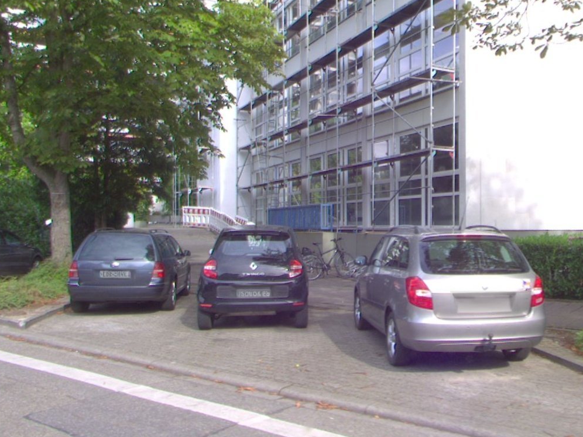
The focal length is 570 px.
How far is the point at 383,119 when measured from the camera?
18.6m

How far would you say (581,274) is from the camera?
1029cm

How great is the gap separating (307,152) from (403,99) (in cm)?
718

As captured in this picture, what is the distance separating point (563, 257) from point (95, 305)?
9757mm

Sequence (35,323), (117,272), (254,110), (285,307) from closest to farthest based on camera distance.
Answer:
(285,307), (35,323), (117,272), (254,110)

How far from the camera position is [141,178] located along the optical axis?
71.5 ft

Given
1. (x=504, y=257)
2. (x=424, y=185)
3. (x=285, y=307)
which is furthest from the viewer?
(x=424, y=185)

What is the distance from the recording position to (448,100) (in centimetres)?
1520

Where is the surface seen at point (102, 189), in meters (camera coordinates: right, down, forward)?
(-6.30, -0.94, 21.13)

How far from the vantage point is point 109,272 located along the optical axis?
34.0 ft

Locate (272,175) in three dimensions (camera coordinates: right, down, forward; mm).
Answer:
(-923, -2238, 32040)

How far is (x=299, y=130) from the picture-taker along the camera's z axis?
24.7 meters

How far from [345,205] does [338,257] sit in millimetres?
5184

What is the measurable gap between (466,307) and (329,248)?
13479 mm

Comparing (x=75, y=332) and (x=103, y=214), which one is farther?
(x=103, y=214)

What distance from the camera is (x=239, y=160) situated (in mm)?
31329

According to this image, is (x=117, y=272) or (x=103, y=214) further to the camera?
(x=103, y=214)

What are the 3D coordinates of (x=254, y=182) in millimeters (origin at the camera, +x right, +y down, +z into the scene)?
(-1882, -1829, 31550)

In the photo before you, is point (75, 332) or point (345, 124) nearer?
point (75, 332)

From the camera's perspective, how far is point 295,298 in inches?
340

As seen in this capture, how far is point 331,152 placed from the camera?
22.5 m

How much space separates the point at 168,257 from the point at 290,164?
16.4m

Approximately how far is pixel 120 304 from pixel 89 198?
37.3 feet
